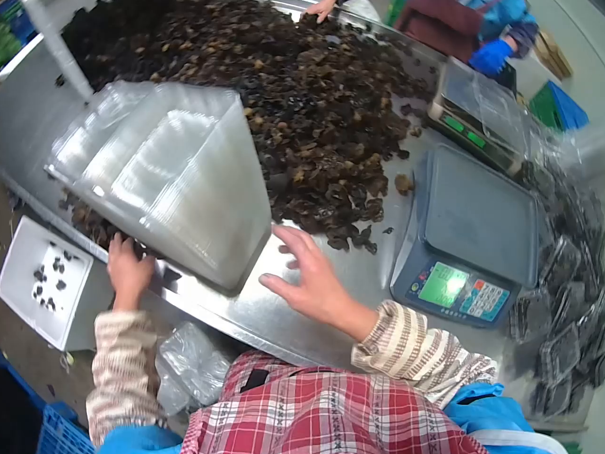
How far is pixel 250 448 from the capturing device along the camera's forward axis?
184 millimetres

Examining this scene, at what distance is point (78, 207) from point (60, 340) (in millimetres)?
762

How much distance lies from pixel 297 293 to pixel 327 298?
3.7 cm

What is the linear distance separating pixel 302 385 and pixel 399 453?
0.438ft

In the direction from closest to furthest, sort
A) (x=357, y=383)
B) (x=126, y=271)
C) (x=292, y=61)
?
(x=357, y=383) < (x=126, y=271) < (x=292, y=61)

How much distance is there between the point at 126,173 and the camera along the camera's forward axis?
0.306 m

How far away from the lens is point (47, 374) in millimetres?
957

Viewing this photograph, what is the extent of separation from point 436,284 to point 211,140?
0.503 m

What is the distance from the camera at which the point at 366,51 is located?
0.787m

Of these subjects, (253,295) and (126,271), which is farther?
(253,295)

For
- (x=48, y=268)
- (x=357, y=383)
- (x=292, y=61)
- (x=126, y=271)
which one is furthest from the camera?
(x=48, y=268)

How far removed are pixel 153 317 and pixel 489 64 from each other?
1.692 metres

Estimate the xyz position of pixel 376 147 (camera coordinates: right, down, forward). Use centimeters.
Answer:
(18.4, -19.2, 67.6)

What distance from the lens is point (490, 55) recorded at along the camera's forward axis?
599 millimetres

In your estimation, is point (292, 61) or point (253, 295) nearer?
point (253, 295)

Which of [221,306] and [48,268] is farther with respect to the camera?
[48,268]

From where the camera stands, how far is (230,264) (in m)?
0.459

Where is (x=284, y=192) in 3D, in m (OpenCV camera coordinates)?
(-0.035, -0.066, 0.566)

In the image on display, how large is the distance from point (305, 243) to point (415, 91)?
2.312 ft

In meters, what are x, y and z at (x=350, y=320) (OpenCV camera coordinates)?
(0.062, 0.116, 0.349)

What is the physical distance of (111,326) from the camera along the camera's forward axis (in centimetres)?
34.4

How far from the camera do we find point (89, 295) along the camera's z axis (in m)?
0.912

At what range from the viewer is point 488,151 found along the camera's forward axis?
710mm
